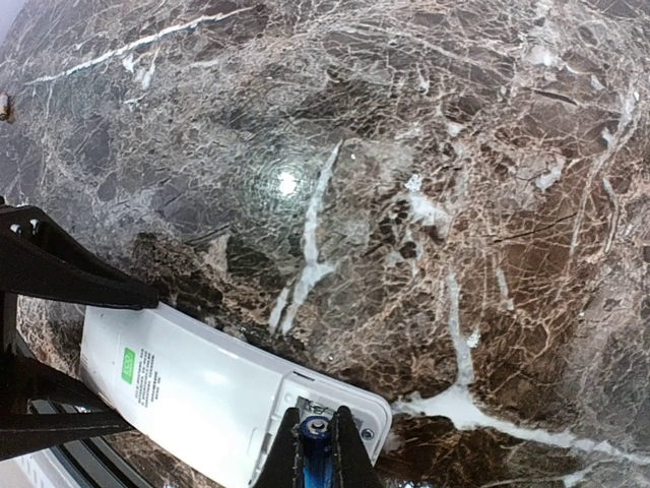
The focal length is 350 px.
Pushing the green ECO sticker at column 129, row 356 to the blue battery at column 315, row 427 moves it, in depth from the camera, closer
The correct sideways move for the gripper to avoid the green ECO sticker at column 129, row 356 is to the right.
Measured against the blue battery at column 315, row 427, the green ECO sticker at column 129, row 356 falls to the left in the image.
